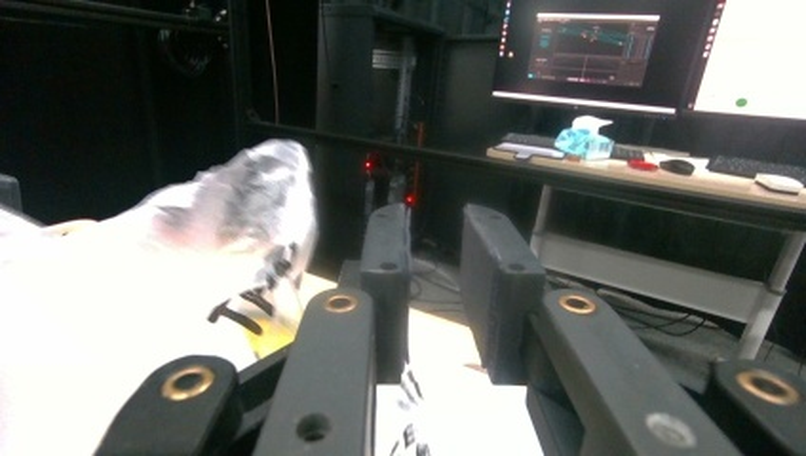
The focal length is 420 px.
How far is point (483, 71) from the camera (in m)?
1.822
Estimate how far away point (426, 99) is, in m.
1.996
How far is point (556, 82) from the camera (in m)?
1.423
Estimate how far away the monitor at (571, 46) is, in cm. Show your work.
Physical size ≈ 59.5 cm
Edge pixels: (500, 38), (693, 60)
Apparent size = sqrt((693 - 500)^2 + (60 - 38)^2) = 194 px
Depth = focal length * physical size / apparent size = 420 * 59.5 / 194 = 128.8 cm
